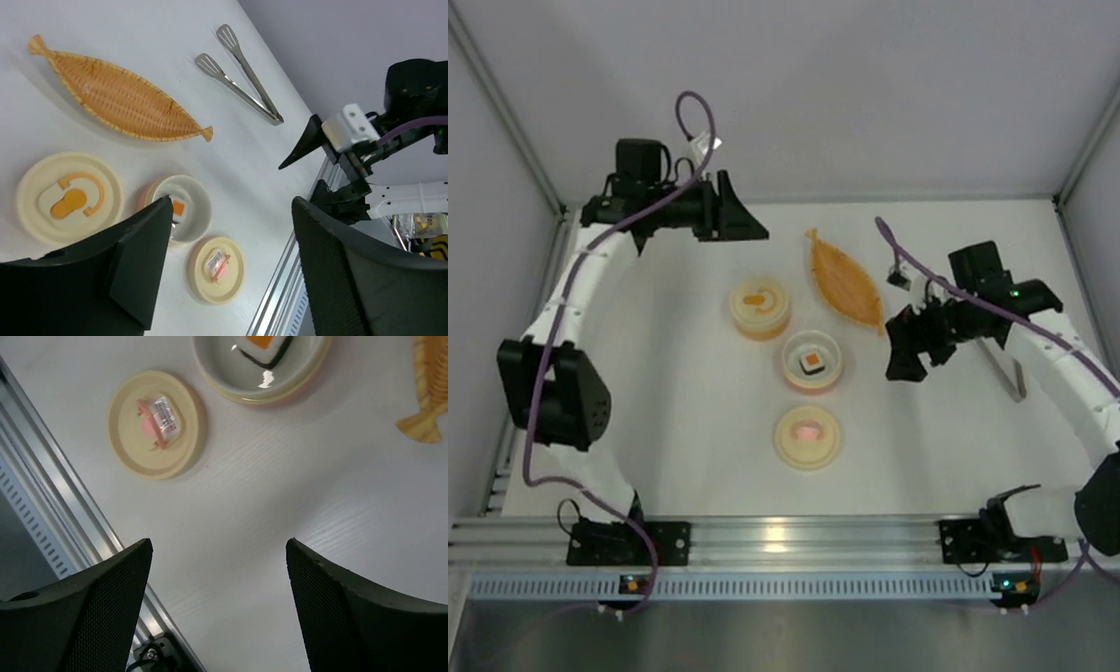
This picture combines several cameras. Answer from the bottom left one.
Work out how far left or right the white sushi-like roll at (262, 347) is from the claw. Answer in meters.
0.037 m right
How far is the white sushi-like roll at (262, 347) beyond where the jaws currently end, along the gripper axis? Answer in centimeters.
approx. 17.0 cm
